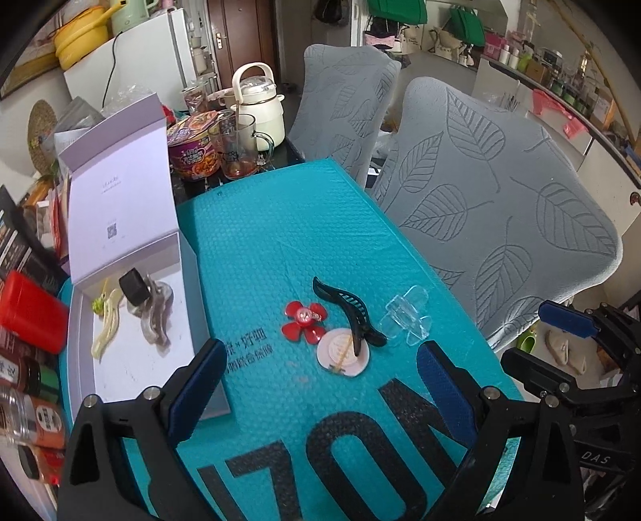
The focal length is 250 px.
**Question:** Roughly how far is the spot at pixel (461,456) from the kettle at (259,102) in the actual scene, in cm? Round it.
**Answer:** Around 62 cm.

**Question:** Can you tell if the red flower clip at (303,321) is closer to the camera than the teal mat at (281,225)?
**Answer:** Yep.

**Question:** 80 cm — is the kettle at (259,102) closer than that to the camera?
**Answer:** Yep.

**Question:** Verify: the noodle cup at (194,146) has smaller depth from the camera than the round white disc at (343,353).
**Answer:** Nope.

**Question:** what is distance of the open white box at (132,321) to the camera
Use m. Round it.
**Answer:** Around 0.27 m.

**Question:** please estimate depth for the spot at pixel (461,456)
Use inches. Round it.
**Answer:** Around 7 in.

